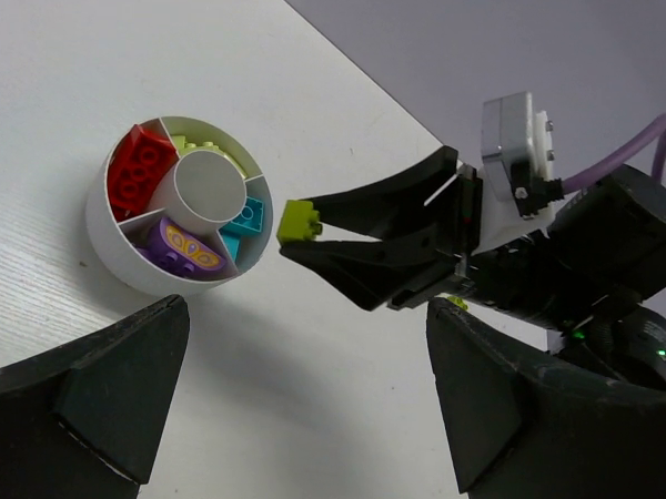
Prompt: Estimate the distance between the camera and point (592, 155). [inches]
Response: The camera is separated from point (592, 155) by 32 in.

Prompt: Depth to point (592, 146), please. [inches]
Response: The camera's distance to point (592, 146) comes out to 31 in.

Prompt: At what distance from the camera does point (651, 72) appear, in inches?
Response: The z-distance from the camera to point (651, 72) is 26 in.

Prompt: Could you estimate how far point (403, 77) is from the camera, in inches?
Response: Point (403, 77) lies at roughly 29 in from the camera.

Prompt: Farther one, point (37, 189) or point (293, 78)?
Response: Out of point (37, 189) and point (293, 78), the one further from the camera is point (293, 78).

